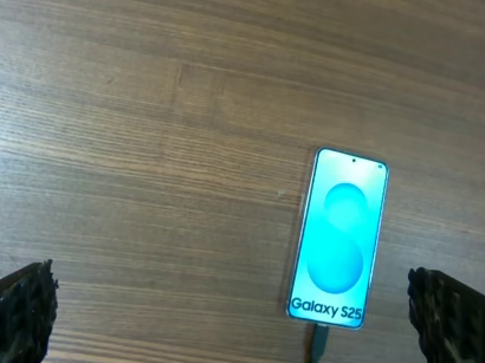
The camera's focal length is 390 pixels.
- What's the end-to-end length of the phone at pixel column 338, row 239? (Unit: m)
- About 0.145 metres, I think.
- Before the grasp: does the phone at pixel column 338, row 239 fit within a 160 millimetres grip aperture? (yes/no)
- Yes
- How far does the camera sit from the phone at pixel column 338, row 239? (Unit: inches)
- It's 13.0 inches away.
